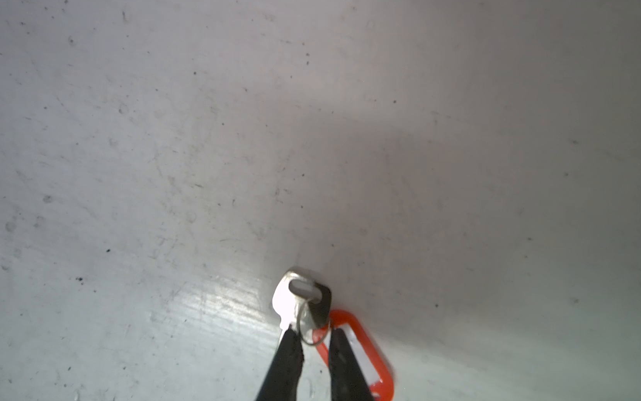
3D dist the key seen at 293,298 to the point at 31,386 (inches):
5.1
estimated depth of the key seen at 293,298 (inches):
4.5
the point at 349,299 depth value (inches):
4.6
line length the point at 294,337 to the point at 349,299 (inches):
1.4
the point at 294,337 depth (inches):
3.5
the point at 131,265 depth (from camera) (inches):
4.5
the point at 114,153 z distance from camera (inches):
4.2
